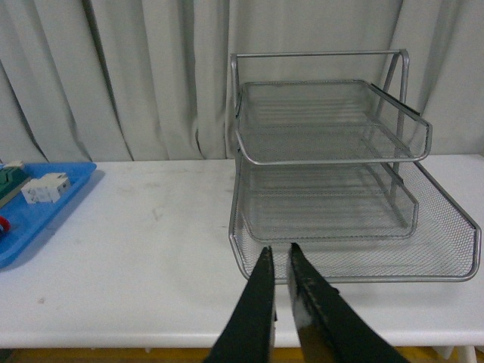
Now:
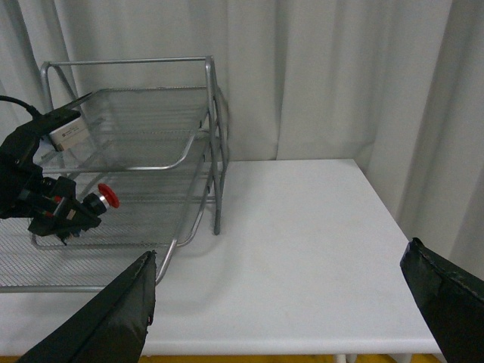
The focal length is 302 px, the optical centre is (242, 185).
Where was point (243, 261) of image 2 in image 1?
hidden
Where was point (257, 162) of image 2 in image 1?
hidden
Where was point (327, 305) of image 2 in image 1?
hidden
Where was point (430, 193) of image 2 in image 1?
hidden
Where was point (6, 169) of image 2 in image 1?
moved
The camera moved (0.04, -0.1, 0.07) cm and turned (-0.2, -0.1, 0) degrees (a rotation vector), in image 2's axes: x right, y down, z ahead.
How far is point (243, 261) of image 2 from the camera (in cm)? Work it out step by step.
Match in image 1: hidden, so can't triangulate
Estimated depth: about 46.6 cm
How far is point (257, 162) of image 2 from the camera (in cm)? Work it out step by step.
Match in image 1: hidden, so can't triangulate
Estimated depth: about 74.0 cm
